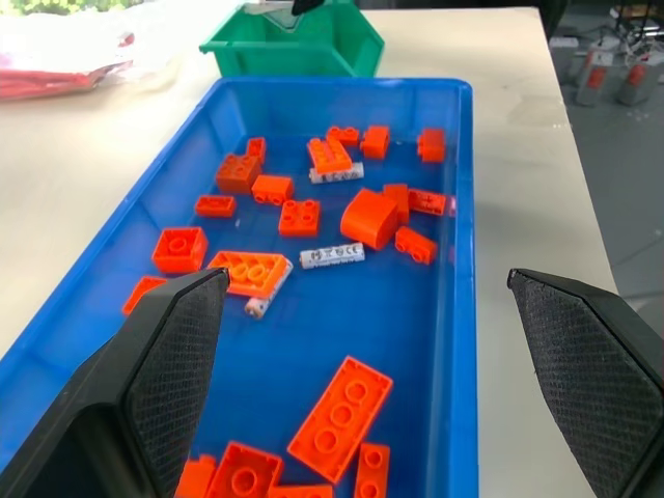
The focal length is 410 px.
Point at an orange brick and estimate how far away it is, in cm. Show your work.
Pixel: (326, 441)
Endpoints: (311, 467), (374, 370)
Size in pixels = sqrt((374 - 311)**2 + (467 - 370)**2) = 116 px
Physical size ~ 5.7 cm
Depth = focal length * physical size / size in pixels = 410 * 5.7 / 116 = 20.1 cm
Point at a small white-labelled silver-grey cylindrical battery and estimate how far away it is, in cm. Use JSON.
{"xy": [256, 306], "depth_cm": 25.5}
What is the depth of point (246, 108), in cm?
38.3
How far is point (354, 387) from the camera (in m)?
0.218
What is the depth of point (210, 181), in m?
0.346
